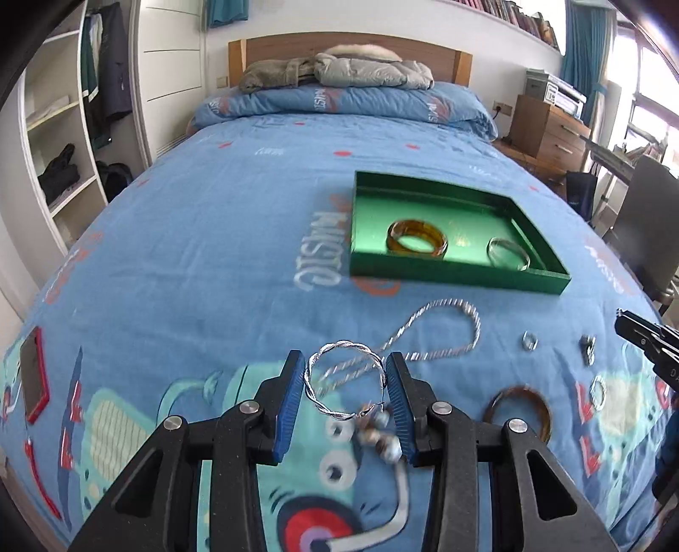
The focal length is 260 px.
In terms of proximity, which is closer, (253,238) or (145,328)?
(145,328)

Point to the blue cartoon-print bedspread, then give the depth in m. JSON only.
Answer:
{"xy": [211, 237], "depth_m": 0.320}

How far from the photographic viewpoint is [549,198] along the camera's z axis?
1.839 ft

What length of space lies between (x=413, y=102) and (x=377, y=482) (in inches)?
53.77

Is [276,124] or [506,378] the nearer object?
[506,378]

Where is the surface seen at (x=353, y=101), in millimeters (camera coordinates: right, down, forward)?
(36, -862, 973)

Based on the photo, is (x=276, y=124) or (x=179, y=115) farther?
(x=179, y=115)

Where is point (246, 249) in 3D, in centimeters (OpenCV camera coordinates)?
(-12.1, -4.8, 30.1)

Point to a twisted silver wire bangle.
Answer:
[345, 381]

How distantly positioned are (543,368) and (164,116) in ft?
5.686

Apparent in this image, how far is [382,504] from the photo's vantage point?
14.0cm

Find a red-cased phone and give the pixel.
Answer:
[33, 375]

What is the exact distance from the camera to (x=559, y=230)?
16.55 inches

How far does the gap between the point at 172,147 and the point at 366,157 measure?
4.161 feet

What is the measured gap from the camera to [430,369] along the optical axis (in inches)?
8.29

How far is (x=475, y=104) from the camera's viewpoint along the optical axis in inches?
39.31

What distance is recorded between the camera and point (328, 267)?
0.282m

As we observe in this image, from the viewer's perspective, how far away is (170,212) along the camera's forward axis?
375 mm

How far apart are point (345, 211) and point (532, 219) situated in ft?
1.303

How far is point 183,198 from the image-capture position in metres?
0.408
